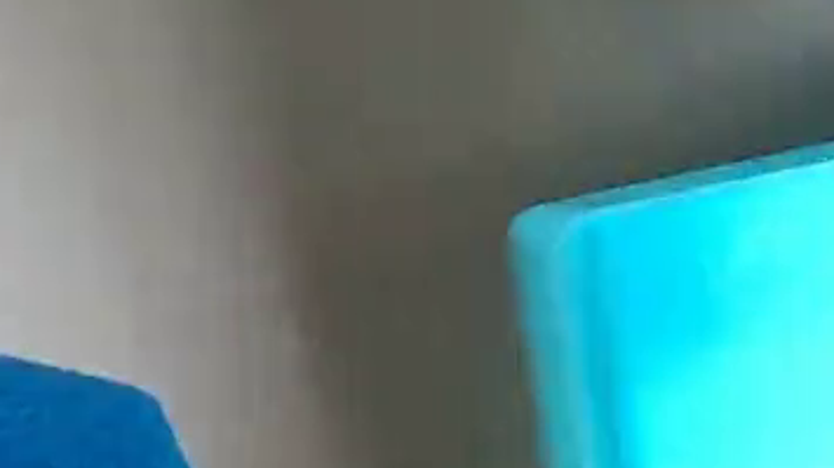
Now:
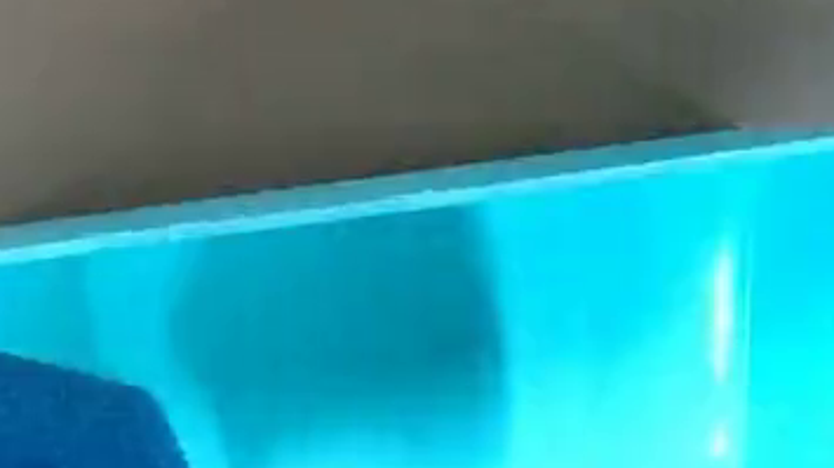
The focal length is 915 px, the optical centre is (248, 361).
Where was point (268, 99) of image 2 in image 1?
[738, 92]
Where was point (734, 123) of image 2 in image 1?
out of view
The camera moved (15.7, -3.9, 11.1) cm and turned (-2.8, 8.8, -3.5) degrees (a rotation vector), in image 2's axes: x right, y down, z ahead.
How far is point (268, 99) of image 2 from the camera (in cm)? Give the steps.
Match in image 1: (738, 92)
Lens distortion: small
Without the rotation = (738, 92) rotated by (2.8, -8.8, 3.5) degrees = (591, 88)
Parallax in x = 591 - 268 = 323 px
Pixels from centre = 591 - 248 = 343 px
Depth = (focal length * move right - pixels from centre * move ahead) / parallax = (915 * 15.7 - 343 * 11.1) / 323 = (14365.5 - 3807.3) / 323 = 10558.2 / 323 = 32.7 cm
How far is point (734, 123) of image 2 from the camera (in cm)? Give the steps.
Match in image 1: out of view, so can't triangulate
Estimated depth ≈ 34.3 cm
